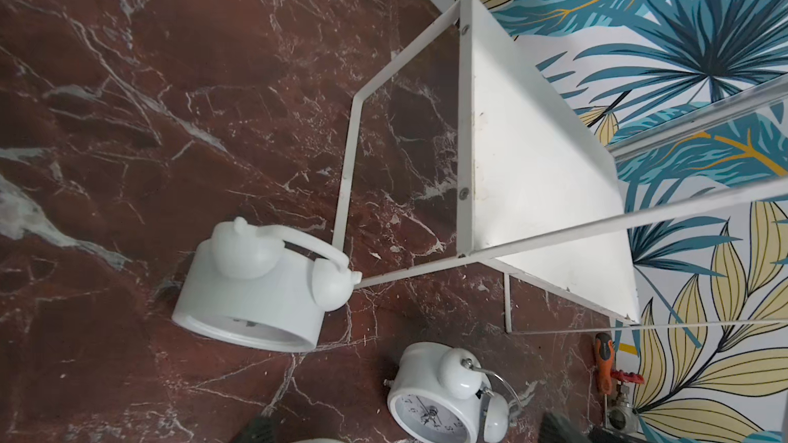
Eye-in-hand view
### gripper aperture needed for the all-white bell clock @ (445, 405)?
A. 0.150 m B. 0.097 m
B

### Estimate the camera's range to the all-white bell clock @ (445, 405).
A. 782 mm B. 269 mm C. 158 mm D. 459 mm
B

